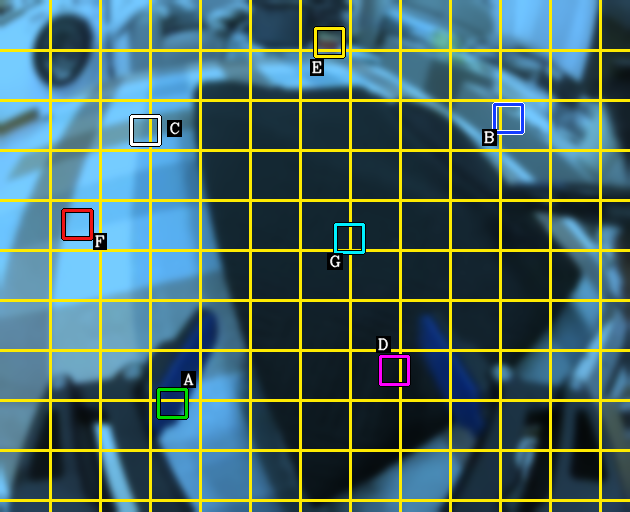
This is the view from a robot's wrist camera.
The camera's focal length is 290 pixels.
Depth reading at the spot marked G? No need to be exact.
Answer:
The depth is 21 centimetres.
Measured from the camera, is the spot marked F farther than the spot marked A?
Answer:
yes
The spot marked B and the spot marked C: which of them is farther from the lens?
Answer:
The spot marked B.
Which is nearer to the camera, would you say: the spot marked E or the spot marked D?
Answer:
That would be the spot marked D.
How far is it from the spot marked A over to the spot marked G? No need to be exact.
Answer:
Around 16 centimetres.
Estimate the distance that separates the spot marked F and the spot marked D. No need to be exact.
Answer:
It's about 28 centimetres.
